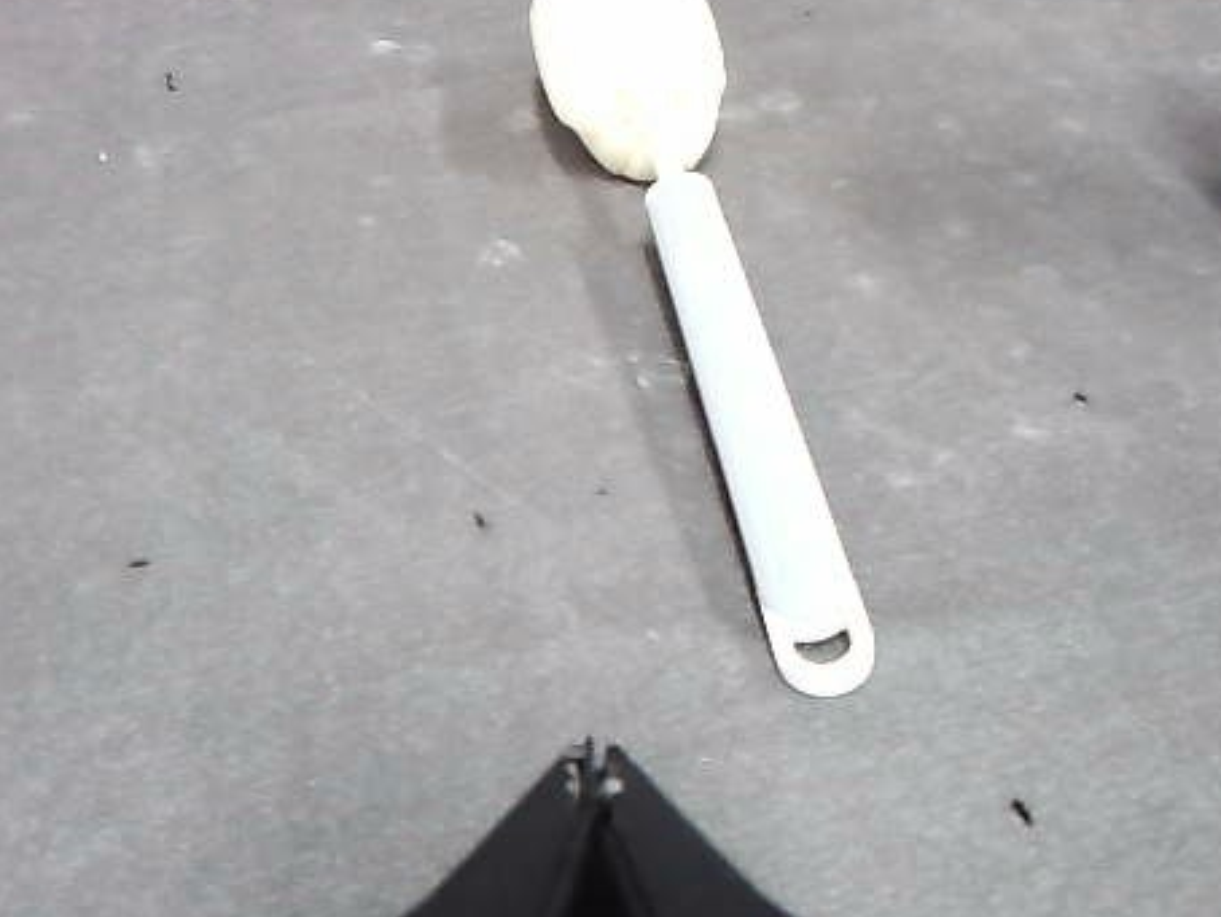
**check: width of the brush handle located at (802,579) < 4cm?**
yes

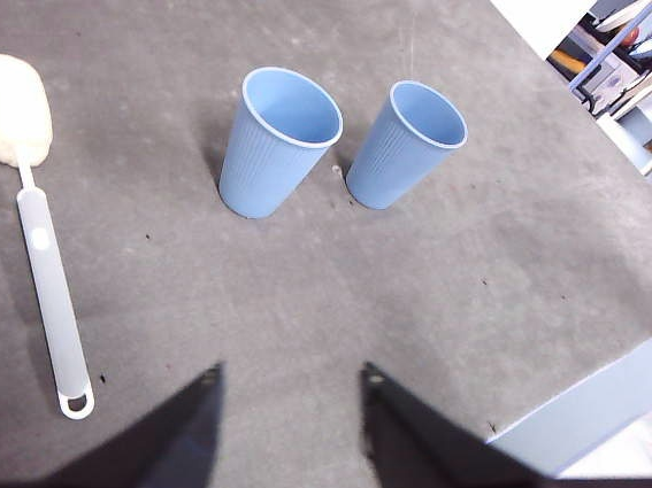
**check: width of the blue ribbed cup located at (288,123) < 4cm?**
no

